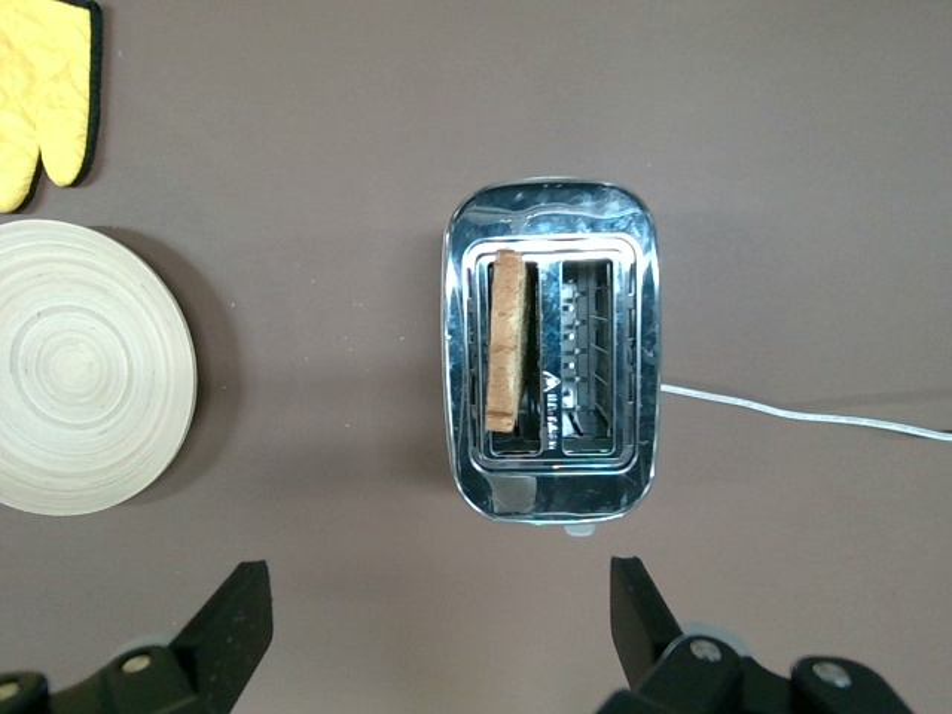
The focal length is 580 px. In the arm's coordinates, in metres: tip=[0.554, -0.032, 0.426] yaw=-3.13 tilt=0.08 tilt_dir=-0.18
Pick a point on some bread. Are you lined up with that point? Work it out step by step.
Bread: pixel (510, 275)
Where the gripper would land: (485, 418)
Offset right in the image ≈ 0.017 m
Offset up in the image ≈ 0.092 m
Image right, in the arm's axes = (cos(yaw), sin(yaw)) = (cos(-3.13), sin(-3.13)) = (-1.000, -0.012)
Image up, in the arm's axes = (-sin(yaw), cos(yaw)) = (0.012, -1.000)
Move = offset right · image right + offset up · image up = 0.017 · (-1.000, -0.012) + 0.092 · (0.012, -1.000) = (-0.016, -0.092) m
Target = tip + move = (0.554, -0.032) + (-0.016, -0.092) = (0.538, -0.124) m
Length of the move = √((-0.016)² + (-0.092)²) = 0.093 m
Lined up (within 0.02 m)? 0.093 ≥ 0.02, so no
